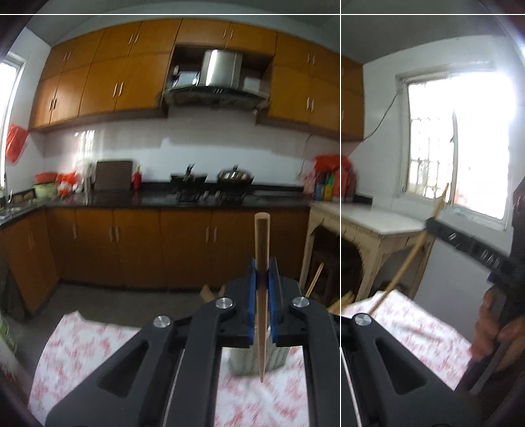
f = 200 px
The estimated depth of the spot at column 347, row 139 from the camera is 6.7 ft.
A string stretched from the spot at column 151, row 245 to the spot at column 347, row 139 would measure 7.3 ft.
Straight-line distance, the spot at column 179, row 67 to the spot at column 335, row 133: 5.8 ft.
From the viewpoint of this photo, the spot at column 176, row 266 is 4.7 ft away.
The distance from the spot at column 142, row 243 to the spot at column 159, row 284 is 1.2 ft.
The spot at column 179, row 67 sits 4.9 ft from the camera.
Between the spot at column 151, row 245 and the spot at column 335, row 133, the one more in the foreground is the spot at column 151, row 245.
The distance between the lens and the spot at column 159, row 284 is 4.7 ft.
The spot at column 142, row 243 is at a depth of 4.3 ft.
